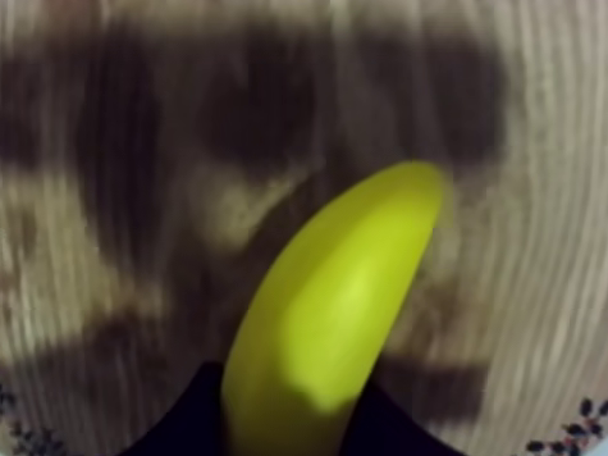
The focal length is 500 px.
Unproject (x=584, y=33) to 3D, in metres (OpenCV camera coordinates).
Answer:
(0.082, -0.055, 0.118)

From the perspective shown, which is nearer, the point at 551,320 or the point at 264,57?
the point at 264,57

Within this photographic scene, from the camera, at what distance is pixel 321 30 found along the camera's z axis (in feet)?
0.383

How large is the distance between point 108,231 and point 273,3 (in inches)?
2.98

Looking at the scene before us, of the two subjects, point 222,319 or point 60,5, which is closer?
point 60,5

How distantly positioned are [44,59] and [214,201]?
2.41 inches

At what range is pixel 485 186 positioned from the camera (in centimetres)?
13.3

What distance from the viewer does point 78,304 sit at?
13.7 cm

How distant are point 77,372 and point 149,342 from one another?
29 mm

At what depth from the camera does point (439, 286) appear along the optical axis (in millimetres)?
142

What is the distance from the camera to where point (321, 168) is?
0.423 feet

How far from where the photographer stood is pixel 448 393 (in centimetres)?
15.4

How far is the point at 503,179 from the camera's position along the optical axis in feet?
0.433

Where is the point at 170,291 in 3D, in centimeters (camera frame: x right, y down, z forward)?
(-3.8, 1.8, 13.8)

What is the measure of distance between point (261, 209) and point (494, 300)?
7.6 centimetres

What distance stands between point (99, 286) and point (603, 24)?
16.8 cm

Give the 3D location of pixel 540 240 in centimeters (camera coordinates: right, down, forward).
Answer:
(7.2, 0.4, 13.8)

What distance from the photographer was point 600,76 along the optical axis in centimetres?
12.2

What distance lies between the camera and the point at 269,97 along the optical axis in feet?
0.402

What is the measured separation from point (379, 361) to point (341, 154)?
65 mm
